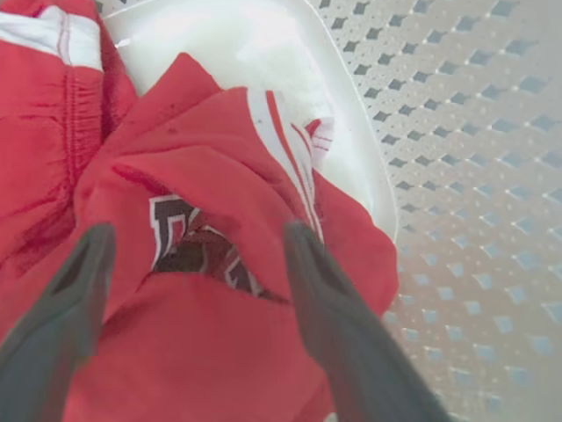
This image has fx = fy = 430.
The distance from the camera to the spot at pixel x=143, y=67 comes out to 8.5 inches.
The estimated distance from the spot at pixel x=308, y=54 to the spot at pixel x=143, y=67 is 3.5 inches.
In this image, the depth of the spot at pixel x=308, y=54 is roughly 9.4 inches.
